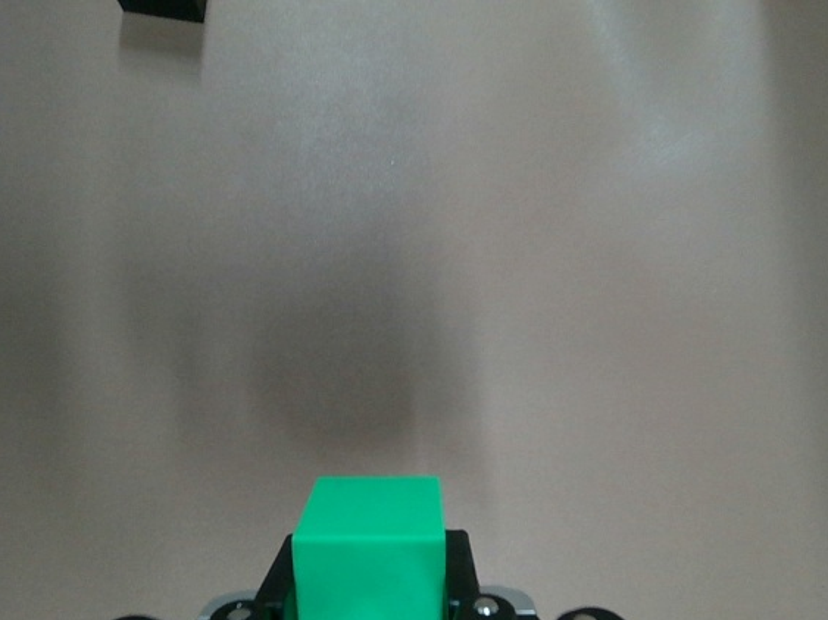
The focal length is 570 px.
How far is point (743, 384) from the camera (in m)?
0.259
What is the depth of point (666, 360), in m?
0.256
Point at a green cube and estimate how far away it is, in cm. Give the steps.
Position in the image: (369, 539)
Opposite edges: (296, 575), (445, 573)
Size in pixels = √((445 − 296)² + (575 − 573)²) = 149 px
True size ≈ 3.3 cm
Depth = focal length × true size / size in pixels = 570 × 3.3 / 149 = 12.6 cm
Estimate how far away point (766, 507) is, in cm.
25.3
